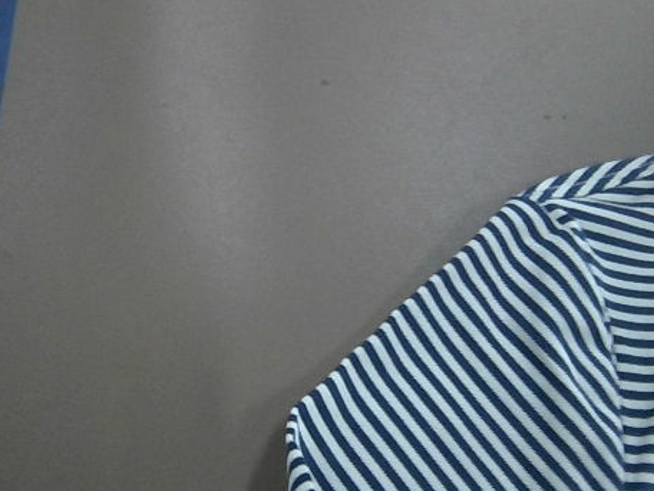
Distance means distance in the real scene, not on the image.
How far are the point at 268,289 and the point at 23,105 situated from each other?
109mm

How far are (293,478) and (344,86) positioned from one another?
0.490ft

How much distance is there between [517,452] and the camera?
0.698ft

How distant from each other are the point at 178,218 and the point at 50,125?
57 millimetres

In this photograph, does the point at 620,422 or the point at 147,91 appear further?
the point at 147,91

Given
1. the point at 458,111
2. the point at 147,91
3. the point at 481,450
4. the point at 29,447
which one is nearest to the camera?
the point at 29,447

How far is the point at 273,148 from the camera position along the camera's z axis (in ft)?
0.81

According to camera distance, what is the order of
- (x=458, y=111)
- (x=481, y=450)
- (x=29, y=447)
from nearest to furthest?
(x=29, y=447) → (x=481, y=450) → (x=458, y=111)

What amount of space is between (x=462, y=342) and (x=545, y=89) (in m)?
0.12

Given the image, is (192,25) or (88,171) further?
(192,25)

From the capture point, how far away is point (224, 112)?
249mm

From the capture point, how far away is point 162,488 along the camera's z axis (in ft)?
0.64

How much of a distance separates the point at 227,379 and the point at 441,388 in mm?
70

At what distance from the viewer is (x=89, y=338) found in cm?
20.6

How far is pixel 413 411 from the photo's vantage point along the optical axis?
0.21m

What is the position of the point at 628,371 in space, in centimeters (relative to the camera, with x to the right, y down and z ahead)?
(10.6, 4.4, 23.9)

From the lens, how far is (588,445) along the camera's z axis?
0.21m

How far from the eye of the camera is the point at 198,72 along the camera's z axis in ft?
0.83

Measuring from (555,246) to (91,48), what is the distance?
18.3 cm

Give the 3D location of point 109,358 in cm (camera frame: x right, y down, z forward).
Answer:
(-6.9, 3.5, 20.5)

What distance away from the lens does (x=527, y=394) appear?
8.73 inches

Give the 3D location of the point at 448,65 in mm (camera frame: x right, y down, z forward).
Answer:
(49, -73, 279)
